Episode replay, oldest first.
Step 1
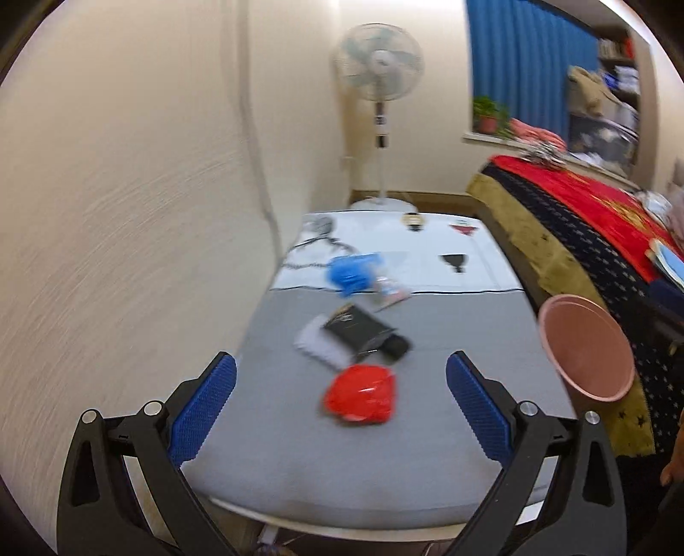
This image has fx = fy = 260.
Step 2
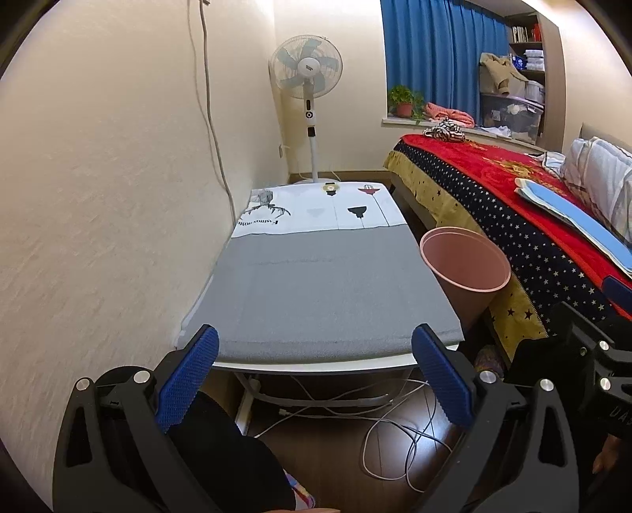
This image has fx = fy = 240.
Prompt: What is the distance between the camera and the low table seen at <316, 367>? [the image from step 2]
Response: 328 mm

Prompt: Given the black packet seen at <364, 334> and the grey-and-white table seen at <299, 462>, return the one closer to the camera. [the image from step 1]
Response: The grey-and-white table

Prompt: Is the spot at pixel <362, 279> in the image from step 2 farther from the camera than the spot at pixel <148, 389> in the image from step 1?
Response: Yes

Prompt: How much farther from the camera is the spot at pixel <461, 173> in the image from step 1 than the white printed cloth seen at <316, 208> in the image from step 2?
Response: 787 mm

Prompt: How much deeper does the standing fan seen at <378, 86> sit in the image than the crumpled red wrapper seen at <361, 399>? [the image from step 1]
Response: 779 mm

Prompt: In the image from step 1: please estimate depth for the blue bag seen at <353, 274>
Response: 463 mm

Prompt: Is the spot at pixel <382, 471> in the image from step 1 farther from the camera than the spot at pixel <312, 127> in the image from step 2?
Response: No

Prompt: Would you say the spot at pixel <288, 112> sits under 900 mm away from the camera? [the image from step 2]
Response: No

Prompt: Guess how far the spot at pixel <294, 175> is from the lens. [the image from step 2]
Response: 1835 mm

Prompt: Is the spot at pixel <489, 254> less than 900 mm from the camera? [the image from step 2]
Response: Yes

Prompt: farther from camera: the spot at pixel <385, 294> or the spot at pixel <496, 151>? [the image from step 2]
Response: The spot at pixel <496, 151>

